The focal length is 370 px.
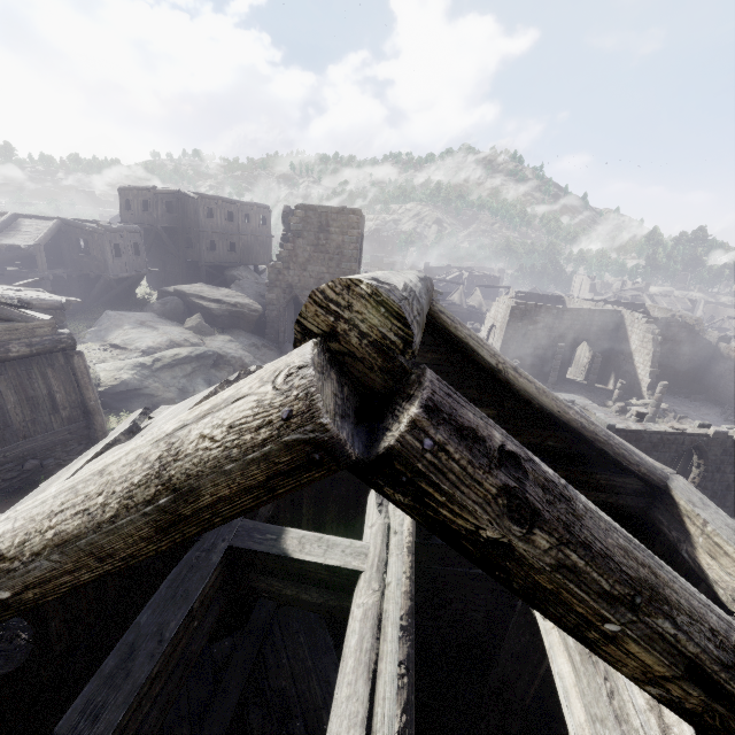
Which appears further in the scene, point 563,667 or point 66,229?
point 66,229

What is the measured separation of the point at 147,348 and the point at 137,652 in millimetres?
16879

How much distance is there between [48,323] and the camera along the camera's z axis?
9203 mm

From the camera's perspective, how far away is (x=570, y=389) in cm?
3234

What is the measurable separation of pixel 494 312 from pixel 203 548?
36577 millimetres

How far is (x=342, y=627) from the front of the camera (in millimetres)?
8508

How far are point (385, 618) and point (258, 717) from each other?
14.5ft

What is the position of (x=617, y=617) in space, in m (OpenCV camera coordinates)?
(0.81, 0.81, 1.19)

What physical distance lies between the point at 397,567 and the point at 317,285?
74.0 feet

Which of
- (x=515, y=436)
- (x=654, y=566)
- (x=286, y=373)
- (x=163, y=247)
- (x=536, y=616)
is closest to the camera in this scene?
(x=286, y=373)

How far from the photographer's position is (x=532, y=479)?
118 cm

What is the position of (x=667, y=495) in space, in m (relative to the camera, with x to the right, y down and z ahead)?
(4.81, 2.05, 5.89)

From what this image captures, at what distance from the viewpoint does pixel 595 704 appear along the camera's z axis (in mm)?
3078

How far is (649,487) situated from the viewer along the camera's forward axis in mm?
6020

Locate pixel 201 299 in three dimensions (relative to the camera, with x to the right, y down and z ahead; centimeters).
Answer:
(-1123, -463, 2488)

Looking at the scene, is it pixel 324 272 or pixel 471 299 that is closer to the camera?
pixel 324 272

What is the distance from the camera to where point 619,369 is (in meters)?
32.8

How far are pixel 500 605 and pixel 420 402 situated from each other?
8.75 m

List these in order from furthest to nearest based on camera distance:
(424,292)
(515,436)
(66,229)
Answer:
(66,229)
(515,436)
(424,292)

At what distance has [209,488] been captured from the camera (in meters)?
1.15

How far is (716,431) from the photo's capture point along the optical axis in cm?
1455

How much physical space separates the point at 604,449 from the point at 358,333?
612cm

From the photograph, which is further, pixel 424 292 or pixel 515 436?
pixel 515 436
